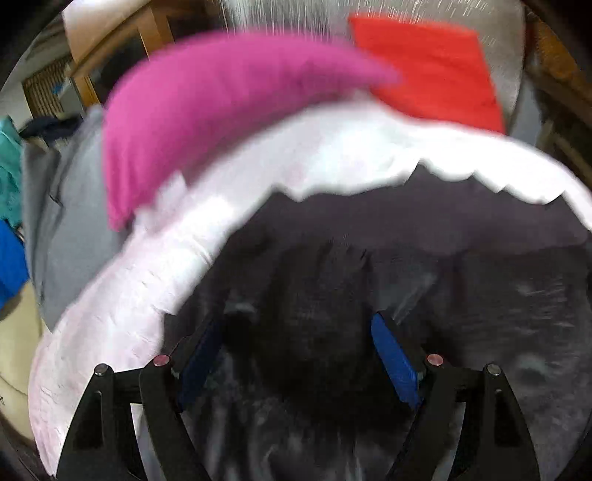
**Question:** I'd like the distance from the camera to the point at <313, 180>. Measure in mm.
**Answer:** Approx. 238 mm

**Question:** Please determine how far apart the point at <263, 296> and the point at <137, 93> are. Measure in mm.
**Answer:** Approx. 193 mm

**Question:** How far is the point at <283, 94> located from the point at <349, 278>? Measure in mm.
**Answer:** Approx. 175 mm

**Question:** Looking at this photo, what's the depth of the point at <263, 296>? Measure in mm.
**Answer:** Approx. 122 mm

**Question:** Find the distance between the point at <283, 94> and the camera. Measure in mm.
**Answer:** Approx. 175 mm

